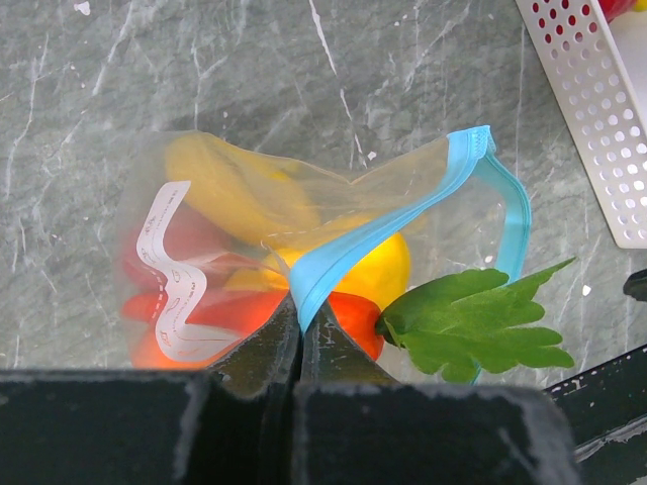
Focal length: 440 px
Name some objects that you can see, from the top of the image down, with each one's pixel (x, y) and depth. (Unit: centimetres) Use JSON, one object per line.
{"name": "yellow plastic vegetable", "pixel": [251, 196], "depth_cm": 34.0}
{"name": "red plastic vegetable", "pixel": [188, 234], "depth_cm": 32.4}
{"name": "green leaf", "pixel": [461, 324], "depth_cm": 19.1}

